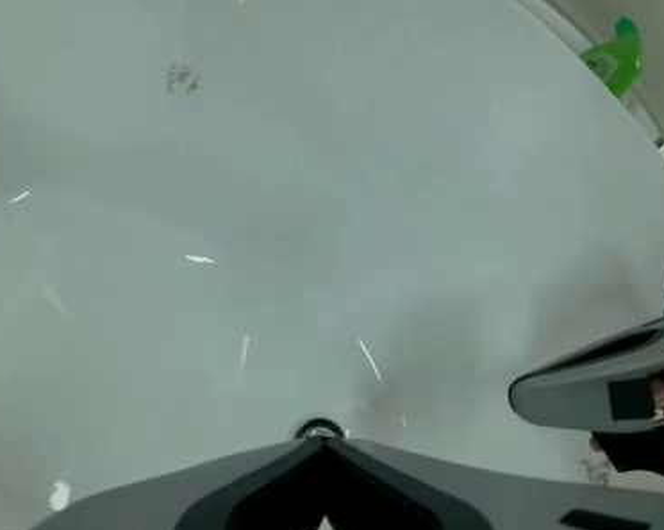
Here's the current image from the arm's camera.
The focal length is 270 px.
measured depth of point (413, 202):
10.6 inches
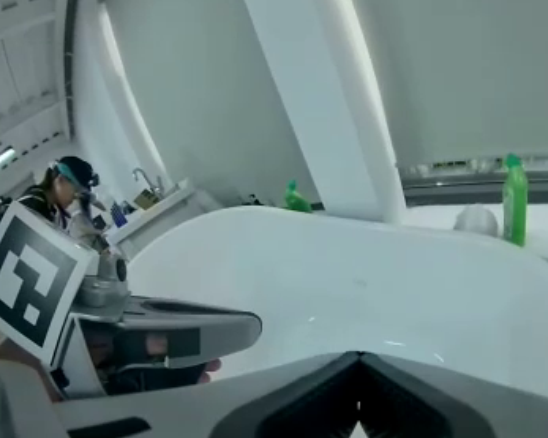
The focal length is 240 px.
measured depth of point (266, 144):
39.6 inches
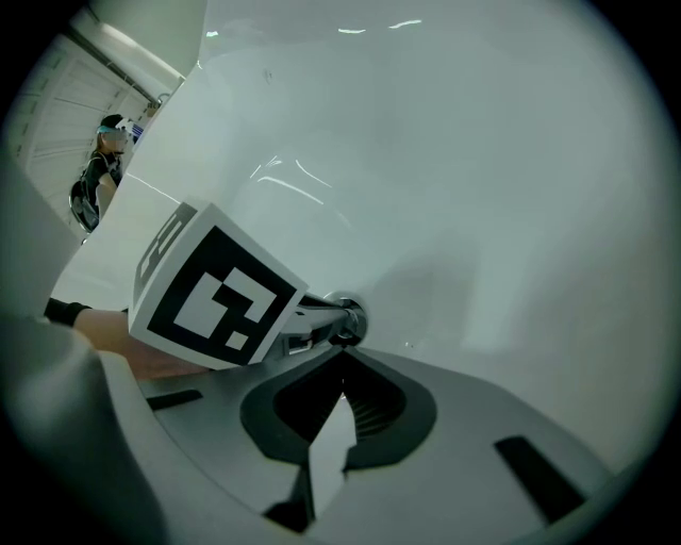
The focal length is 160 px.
measured depth of point (243, 274):
3.0 inches
